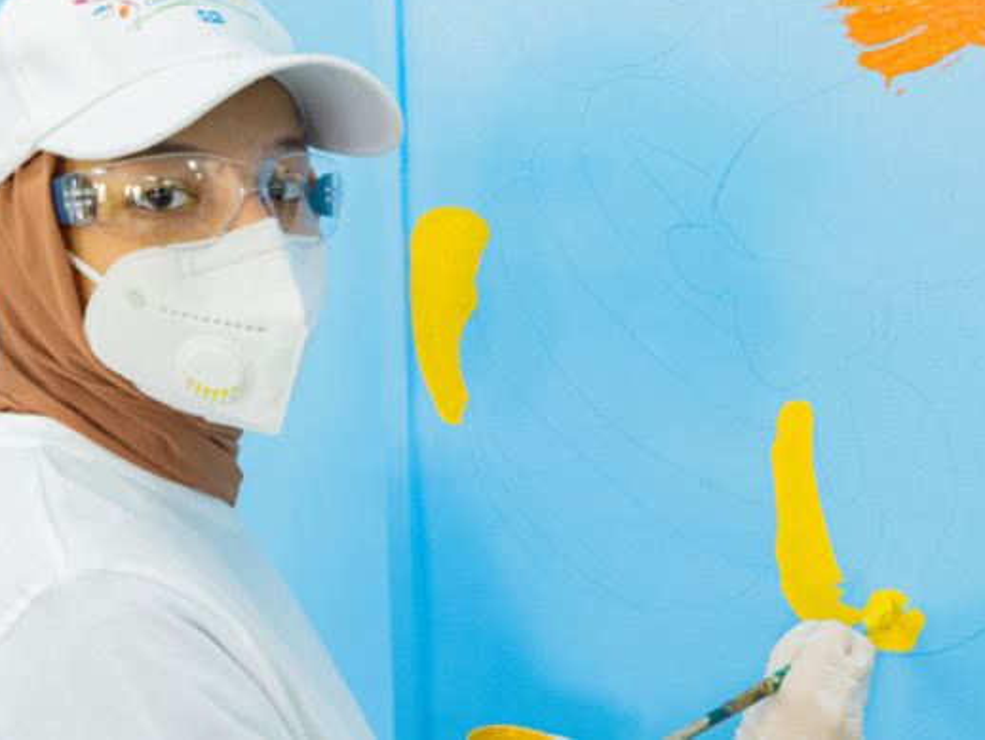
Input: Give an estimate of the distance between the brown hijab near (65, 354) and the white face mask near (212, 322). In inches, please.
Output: 3.2 inches.
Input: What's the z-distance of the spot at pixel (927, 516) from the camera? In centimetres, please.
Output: 74.7 centimetres.
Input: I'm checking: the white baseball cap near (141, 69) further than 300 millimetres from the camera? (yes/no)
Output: Yes.
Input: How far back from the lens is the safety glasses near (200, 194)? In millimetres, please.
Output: 717 millimetres.
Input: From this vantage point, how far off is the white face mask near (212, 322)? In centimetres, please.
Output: 72.2 centimetres.
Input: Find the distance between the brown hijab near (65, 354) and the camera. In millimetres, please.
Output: 714 millimetres.
